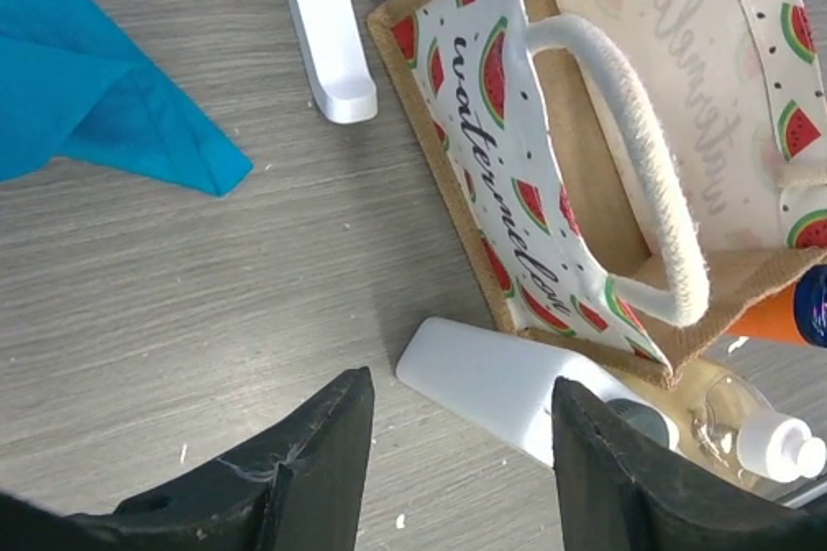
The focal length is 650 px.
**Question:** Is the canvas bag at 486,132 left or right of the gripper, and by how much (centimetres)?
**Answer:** right by 0.9 cm

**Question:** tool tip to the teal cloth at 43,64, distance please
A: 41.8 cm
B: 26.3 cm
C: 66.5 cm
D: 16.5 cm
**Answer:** B

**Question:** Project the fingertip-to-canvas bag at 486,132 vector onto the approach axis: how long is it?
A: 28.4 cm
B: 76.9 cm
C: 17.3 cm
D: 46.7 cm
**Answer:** C

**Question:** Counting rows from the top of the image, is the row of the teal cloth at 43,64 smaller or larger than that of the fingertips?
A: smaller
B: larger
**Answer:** A

